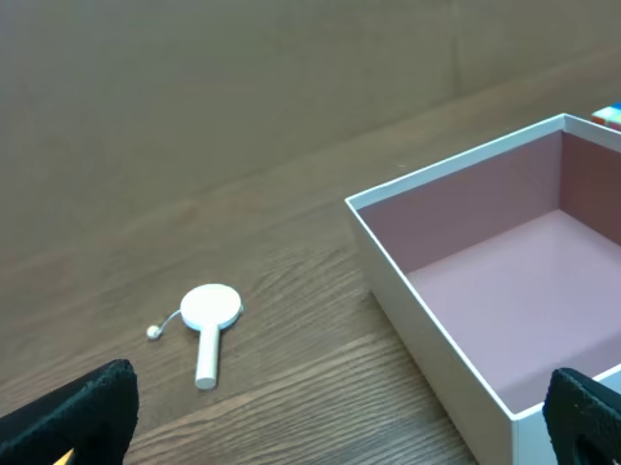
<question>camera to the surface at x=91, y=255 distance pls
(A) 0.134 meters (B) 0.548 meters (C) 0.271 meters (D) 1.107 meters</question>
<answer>B</answer>
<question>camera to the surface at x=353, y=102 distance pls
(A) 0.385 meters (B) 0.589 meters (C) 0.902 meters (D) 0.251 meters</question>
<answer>B</answer>
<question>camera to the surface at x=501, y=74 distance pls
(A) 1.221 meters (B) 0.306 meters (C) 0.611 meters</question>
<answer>C</answer>
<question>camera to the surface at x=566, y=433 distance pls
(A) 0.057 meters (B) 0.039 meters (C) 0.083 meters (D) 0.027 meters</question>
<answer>C</answer>
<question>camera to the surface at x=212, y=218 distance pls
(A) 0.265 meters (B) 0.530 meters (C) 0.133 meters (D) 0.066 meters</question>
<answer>B</answer>
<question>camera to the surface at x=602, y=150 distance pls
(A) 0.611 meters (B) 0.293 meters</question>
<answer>B</answer>
